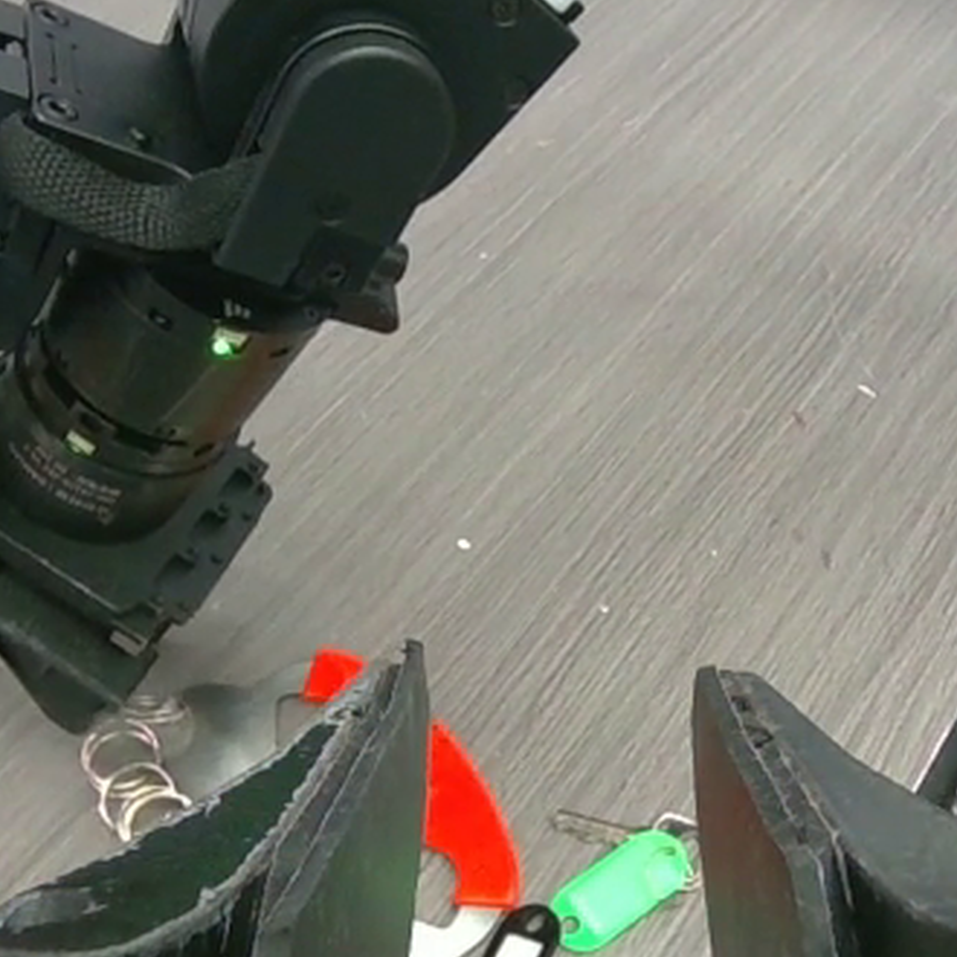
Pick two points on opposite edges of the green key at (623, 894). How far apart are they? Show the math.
Real span ≈ 2.3 cm
Opposite edges: (598, 860), (643, 921)
Span in the image = √((643 - 598)² + (921 - 860)²) = 76 px
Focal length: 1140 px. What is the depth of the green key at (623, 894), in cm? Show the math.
Depth = focal length × real span / span in the image = 1140 × 2.3 / 76 = 34.5 cm
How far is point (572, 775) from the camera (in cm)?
38.3
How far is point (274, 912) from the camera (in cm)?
7.5
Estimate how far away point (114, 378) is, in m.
0.26
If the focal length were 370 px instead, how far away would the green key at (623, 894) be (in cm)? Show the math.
Depth = focal length × real span / span in the image = 370 × 2.3 / 76 = 11.2 cm
